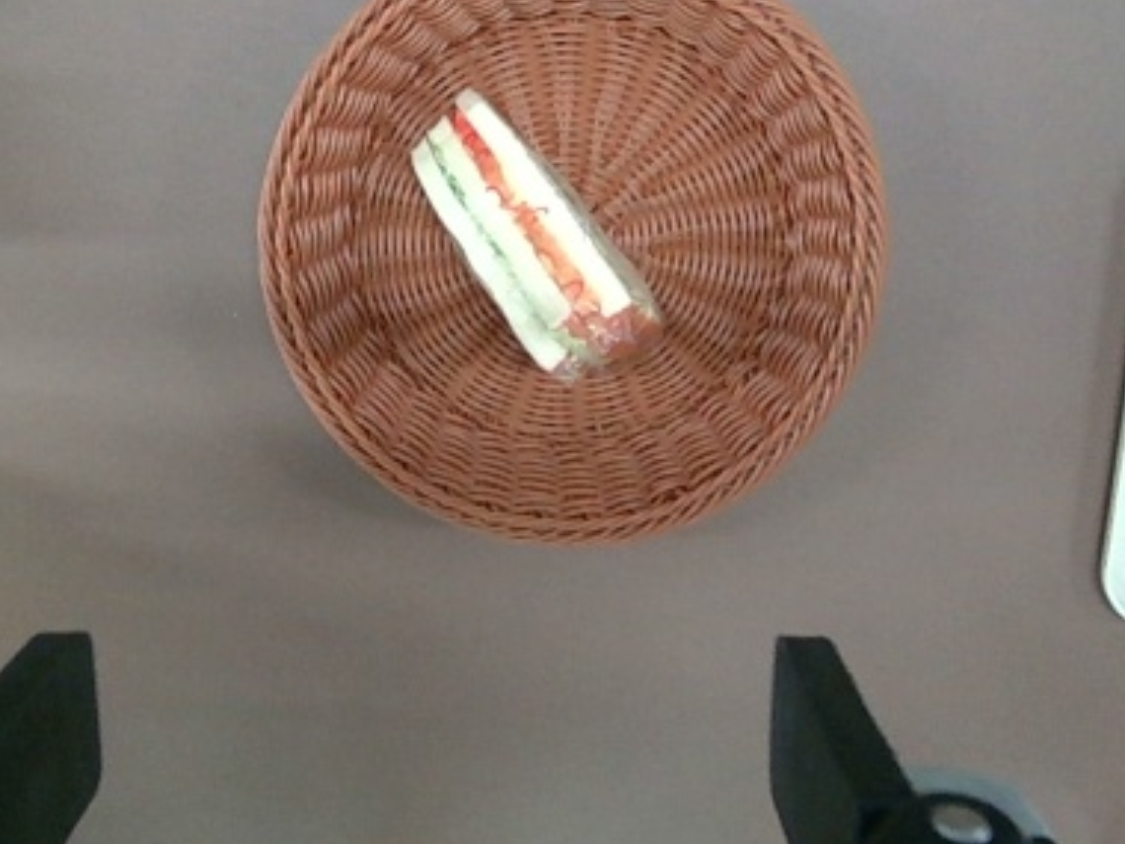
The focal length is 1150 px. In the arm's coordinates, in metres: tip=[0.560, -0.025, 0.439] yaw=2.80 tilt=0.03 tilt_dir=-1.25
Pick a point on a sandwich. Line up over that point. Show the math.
Sandwich: at (528, 241)
Where the gripper would land: (508, 297)
Error right in the picture: about 0.009 m
Error up in the picture: about 0.022 m
Picture right, in the arm's axes = (cos(yaw), sin(yaw)) = (cos(2.80), sin(2.80)) = (-0.942, 0.335)
Picture up, in the arm's axes = (-sin(yaw), cos(yaw)) = (-0.335, -0.942)
Move = error right * picture right + error up * picture up = 0.009 * (-0.942, 0.335) + 0.022 * (-0.335, -0.942) = (-0.016, -0.018) m
Goal = tip + move = (0.560, -0.025) + (-0.016, -0.018) = (0.544, -0.043) m
Distance to move = sqrt((-0.016)^2 + (-0.018)^2) = 0.024 m
Lined up already (within 0.02 m)? 0.024 >= 0.02, so no
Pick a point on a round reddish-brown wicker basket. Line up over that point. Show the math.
Round reddish-brown wicker basket: at (374, 359)
Where the gripper would land: (508, 297)
Error right in the picture: about -0.072 m
Error up in the picture: about -0.047 m
Picture right, in the arm's axes = (cos(yaw), sin(yaw)) = (cos(2.80), sin(2.80)) = (-0.942, 0.335)
Picture up, in the arm's axes = (-sin(yaw), cos(yaw)) = (-0.335, -0.942)
Move = error right * picture right + error up * picture up = -0.072 * (-0.942, 0.335) + (-0.047) * (-0.335, -0.942) = (0.084, 0.020) m
Goal = tip + move = (0.560, -0.025) + (0.084, 0.020) = (0.644, -0.005) m
Distance to move = sqrt(0.084^2 + 0.020^2) = 0.086 m
Lined up already (within 0.02 m)? 0.086 >= 0.02, so no
